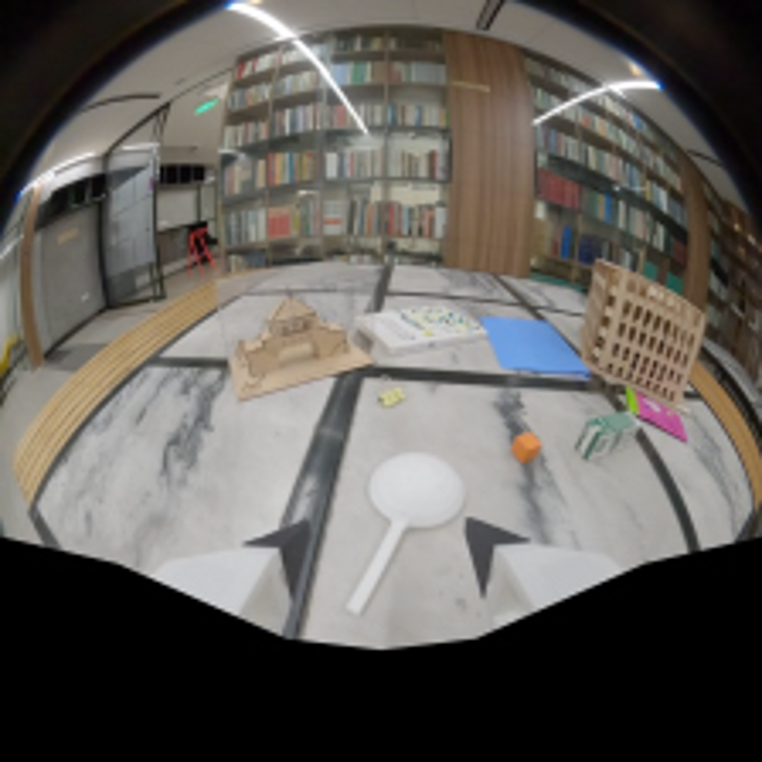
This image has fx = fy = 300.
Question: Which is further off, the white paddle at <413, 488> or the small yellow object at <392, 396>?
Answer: The small yellow object

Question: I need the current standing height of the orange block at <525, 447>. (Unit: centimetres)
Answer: About 3.1 centimeters

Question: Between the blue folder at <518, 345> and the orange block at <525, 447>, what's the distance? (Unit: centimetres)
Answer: About 40.5 centimeters

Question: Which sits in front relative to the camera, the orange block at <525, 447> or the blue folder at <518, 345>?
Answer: The orange block

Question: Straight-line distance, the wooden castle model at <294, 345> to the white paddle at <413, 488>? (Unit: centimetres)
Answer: About 36.9 centimeters

